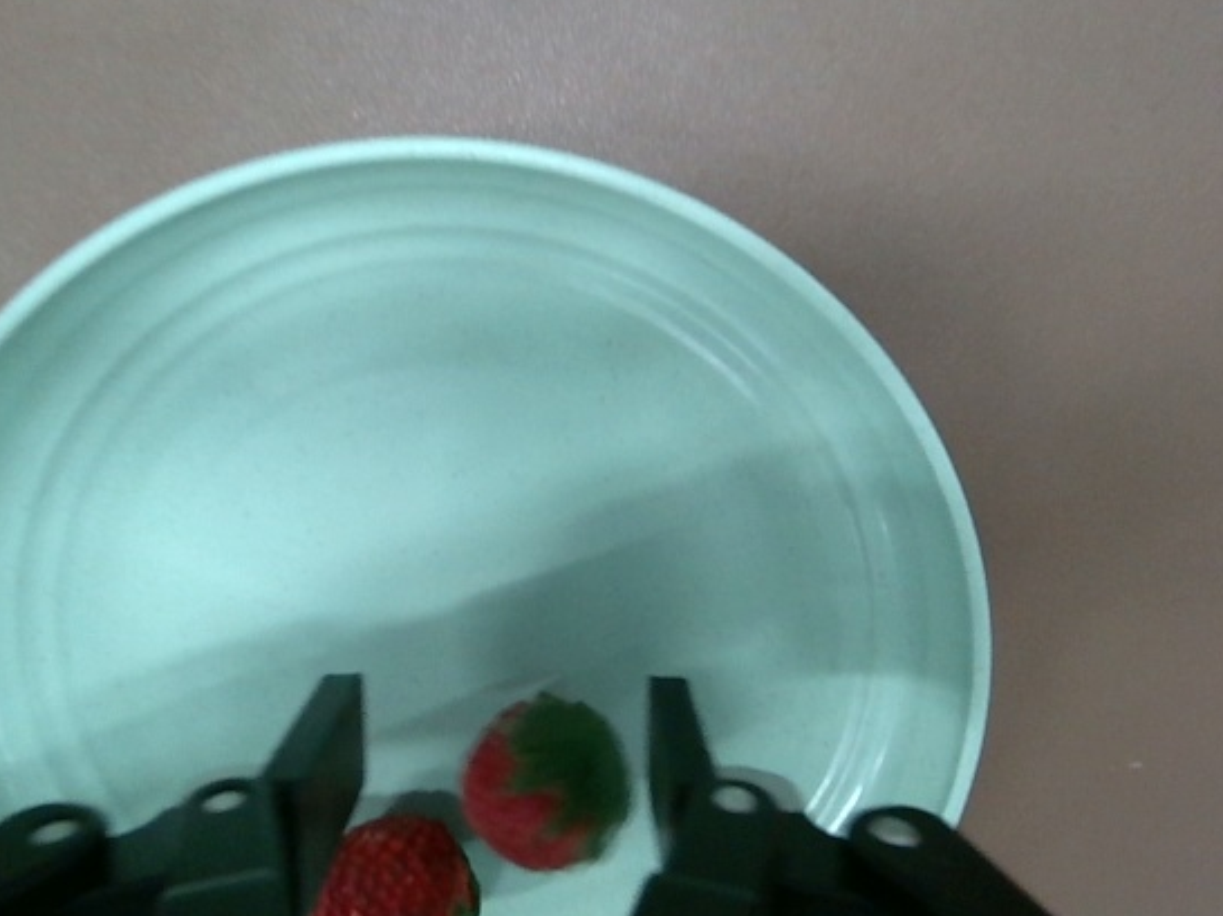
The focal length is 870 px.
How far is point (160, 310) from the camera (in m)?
0.150
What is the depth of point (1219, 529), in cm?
17.8
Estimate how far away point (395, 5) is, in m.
0.154
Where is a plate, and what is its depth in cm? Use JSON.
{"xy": [478, 426], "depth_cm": 16.5}
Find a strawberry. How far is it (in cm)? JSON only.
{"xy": [543, 780], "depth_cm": 15.2}
